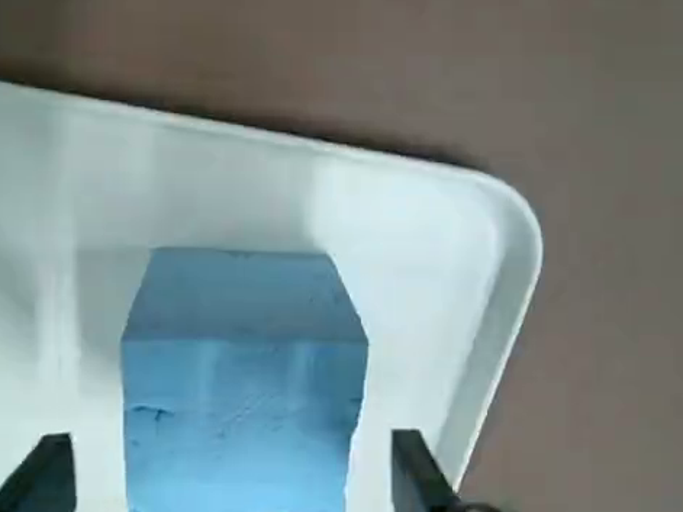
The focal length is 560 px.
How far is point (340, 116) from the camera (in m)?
0.194
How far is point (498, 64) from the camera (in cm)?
18.8
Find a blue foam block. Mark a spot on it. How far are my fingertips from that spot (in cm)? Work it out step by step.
Where the fingertips would meet: at (237, 440), depth ~ 15.6 cm
Blue foam block: at (242, 379), depth ~ 15.8 cm
Forward = object depth - fingertip depth = 15.8 - 15.6 = 0.2 cm
Right of the fingertips ~ 0.1 cm
Down from the fingertips ~ -1.6 cm
Total distance = sqrt(forward**2 + right**2 + down**2) = sqrt(0.2**2 + 0.1**2 + (-1.6)**2) = 1.6 cm
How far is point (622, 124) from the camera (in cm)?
19.8
